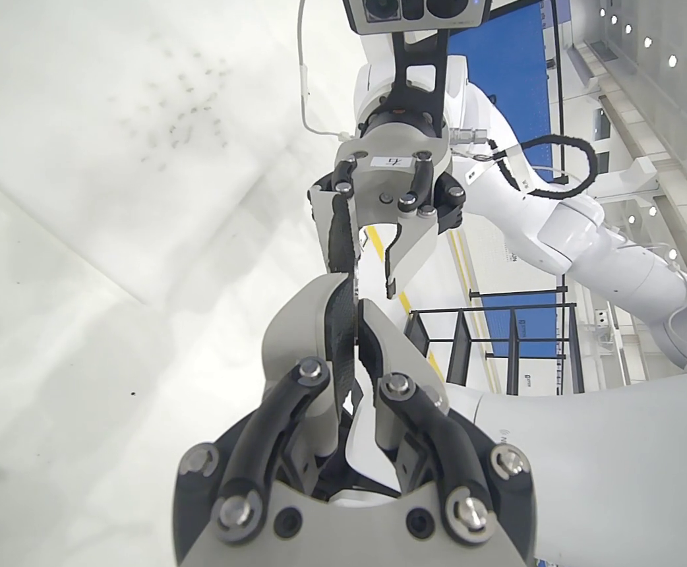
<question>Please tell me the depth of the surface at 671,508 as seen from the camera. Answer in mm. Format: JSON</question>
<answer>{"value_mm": 262}</answer>
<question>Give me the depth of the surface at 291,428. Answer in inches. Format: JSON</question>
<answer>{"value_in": 3.1}</answer>
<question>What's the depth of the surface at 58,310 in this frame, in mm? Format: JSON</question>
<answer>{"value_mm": 183}</answer>
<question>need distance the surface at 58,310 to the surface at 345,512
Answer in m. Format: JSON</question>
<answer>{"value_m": 0.210}</answer>
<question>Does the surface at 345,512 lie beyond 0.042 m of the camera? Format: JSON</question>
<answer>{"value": true}</answer>
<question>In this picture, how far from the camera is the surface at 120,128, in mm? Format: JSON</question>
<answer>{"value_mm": 218}</answer>
